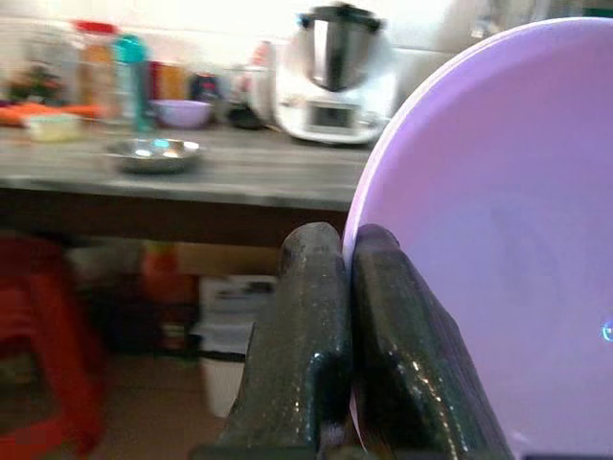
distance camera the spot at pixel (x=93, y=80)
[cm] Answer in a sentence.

Measured from the camera, the spot at pixel (x=93, y=80) is 105.4 centimetres away.

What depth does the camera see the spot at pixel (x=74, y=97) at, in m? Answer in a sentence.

The depth of the spot at pixel (x=74, y=97) is 1.096 metres.

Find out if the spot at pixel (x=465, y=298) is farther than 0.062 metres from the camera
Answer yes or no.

yes

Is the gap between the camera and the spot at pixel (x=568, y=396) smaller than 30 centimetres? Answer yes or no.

yes

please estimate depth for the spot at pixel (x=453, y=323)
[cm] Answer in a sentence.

The distance between the lens and the spot at pixel (x=453, y=323) is 6.5 centimetres.

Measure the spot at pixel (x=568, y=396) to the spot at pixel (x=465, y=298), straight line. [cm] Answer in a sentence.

The straight-line distance between the spot at pixel (x=568, y=396) and the spot at pixel (x=465, y=298) is 5.0 centimetres.

